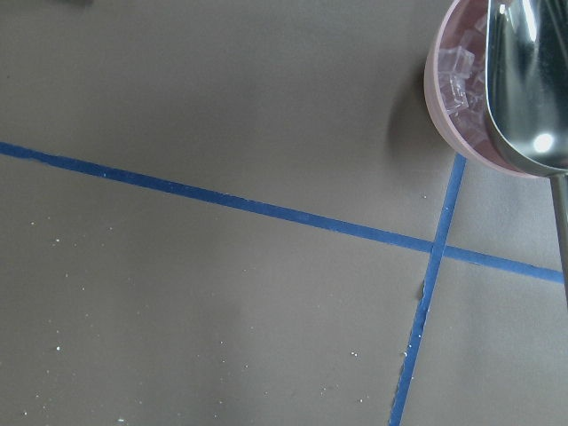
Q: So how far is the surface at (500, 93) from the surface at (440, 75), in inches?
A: 2.1 in or so.
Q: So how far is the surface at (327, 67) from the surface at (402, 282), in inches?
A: 7.6 in or so.
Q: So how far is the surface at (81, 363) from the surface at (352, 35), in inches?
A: 14.0 in or so.
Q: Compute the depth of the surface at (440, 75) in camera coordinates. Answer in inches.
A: Close to 12.2 in.
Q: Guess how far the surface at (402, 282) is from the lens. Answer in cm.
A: 35.4 cm from the camera.
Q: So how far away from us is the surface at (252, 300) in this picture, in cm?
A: 34.8 cm, roughly.
